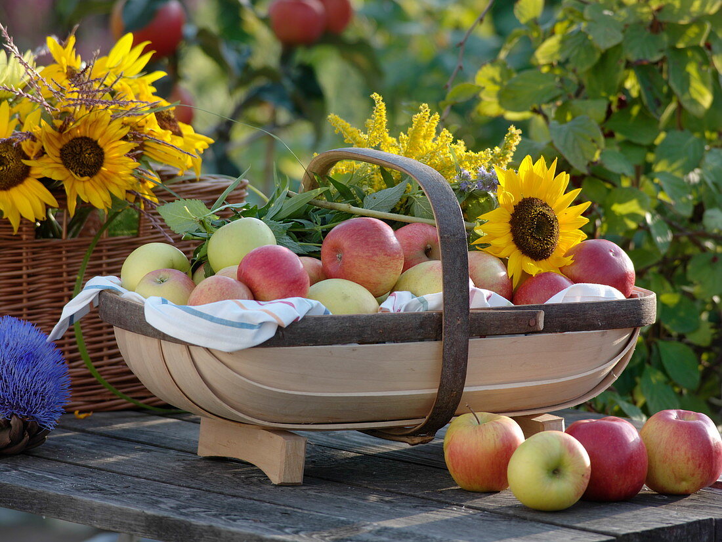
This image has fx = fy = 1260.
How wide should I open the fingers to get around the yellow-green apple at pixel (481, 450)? about 7.4 cm
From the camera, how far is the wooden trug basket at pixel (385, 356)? about 113.9 cm
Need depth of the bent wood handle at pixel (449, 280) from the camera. about 113.2 cm
